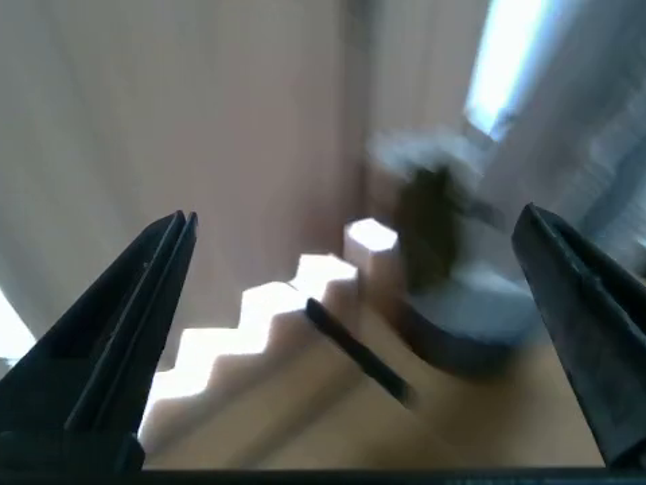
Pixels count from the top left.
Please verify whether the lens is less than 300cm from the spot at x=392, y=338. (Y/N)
Y.
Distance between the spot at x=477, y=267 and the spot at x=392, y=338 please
38.0cm.
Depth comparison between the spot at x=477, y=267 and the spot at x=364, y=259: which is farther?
The spot at x=364, y=259.
